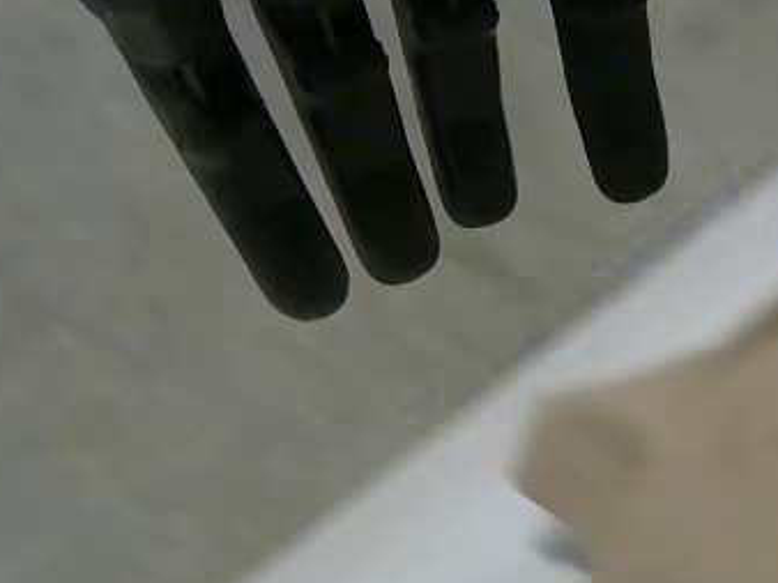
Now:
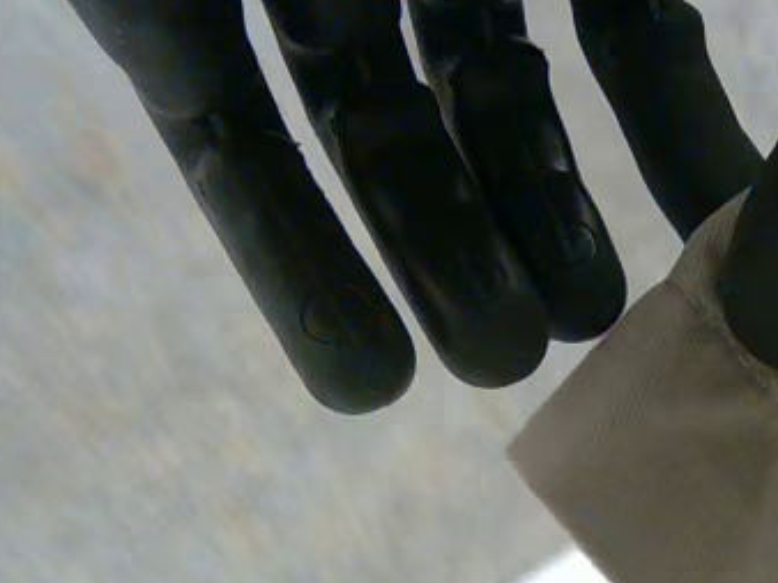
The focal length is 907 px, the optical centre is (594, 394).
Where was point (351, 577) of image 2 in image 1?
[208, 494]
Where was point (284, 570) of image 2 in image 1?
[142, 492]
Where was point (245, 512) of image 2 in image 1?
[99, 441]
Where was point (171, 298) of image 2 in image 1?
[4, 244]
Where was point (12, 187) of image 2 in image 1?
out of view
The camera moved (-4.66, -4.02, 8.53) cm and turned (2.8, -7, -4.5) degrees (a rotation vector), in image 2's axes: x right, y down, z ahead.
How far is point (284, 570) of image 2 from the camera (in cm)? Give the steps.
In image 1: (142, 492)
Lens distortion: small
Without the rotation = (142, 492) rotated by (-2.8, 7, 4.5) degrees = (263, 501)
Parallax in y = 501 − 570 = -69 px
Pixels from centre = 501 − 394 = 107 px
Depth = (focal length × move down − pixels from centre × move ahead) ÷ parallax = (907 × (-4.02) − 107 × 8.53) ÷ (-69) = (-3646.14 − 912.71) ÷ (-69) = -4558.85 ÷ (-69) = 66.1 cm
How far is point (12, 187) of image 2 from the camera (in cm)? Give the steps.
In image 1: out of view, so can't triangulate
Estimated depth ≈ 57.3 cm
